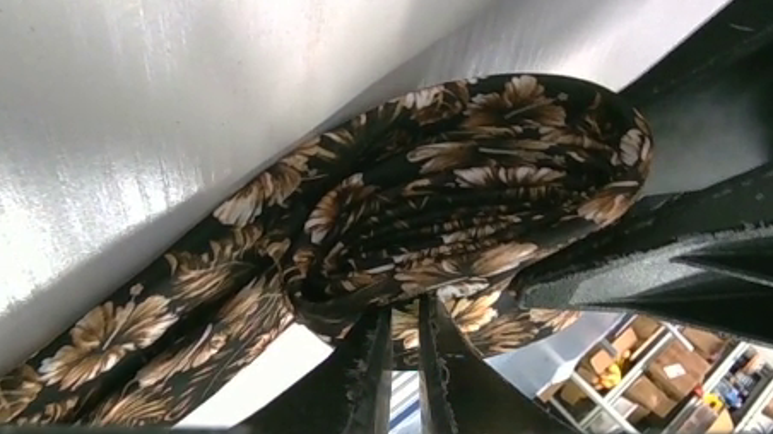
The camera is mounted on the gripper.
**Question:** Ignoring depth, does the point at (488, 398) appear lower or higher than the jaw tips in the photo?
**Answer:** lower

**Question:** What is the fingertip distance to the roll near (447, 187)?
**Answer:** 3.1 cm

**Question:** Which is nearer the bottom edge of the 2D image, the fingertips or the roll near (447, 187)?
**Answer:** the fingertips

